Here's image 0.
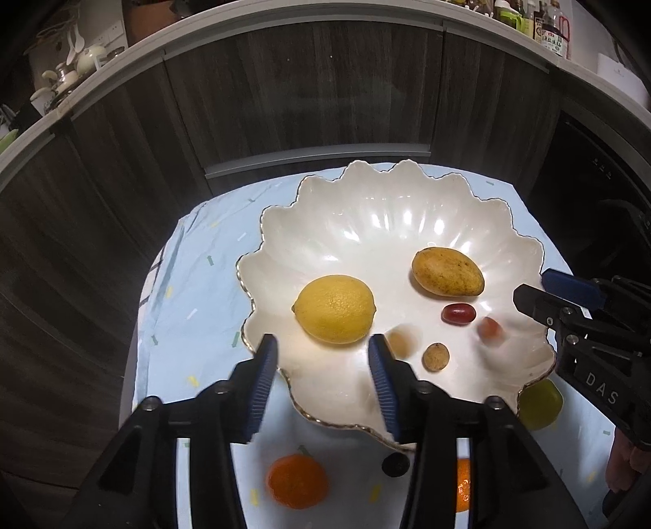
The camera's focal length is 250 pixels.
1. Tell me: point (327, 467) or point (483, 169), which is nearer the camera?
Point (327, 467).
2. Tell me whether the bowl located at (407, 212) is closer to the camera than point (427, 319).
No.
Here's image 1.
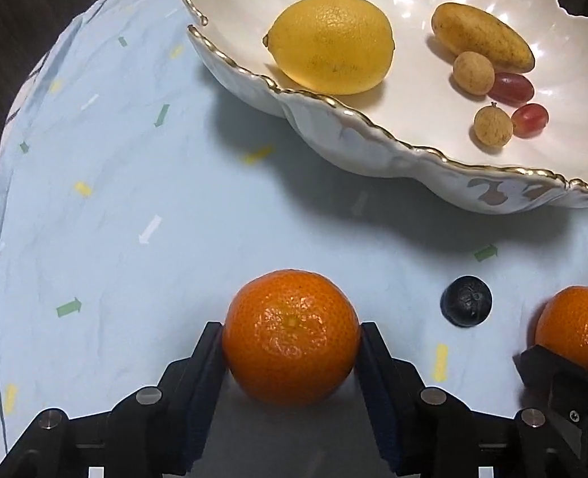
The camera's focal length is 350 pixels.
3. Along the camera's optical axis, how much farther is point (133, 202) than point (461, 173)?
Roughly 6.1 centimetres.
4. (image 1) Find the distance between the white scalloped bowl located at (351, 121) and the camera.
Roughly 8.7 centimetres.
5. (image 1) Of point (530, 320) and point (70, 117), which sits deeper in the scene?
Point (70, 117).
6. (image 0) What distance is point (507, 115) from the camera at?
Roughly 41.9 centimetres.
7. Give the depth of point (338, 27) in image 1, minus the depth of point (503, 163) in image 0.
-41.2 centimetres.
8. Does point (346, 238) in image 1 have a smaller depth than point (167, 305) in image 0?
Yes.
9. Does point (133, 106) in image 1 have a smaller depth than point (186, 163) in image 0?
Yes.
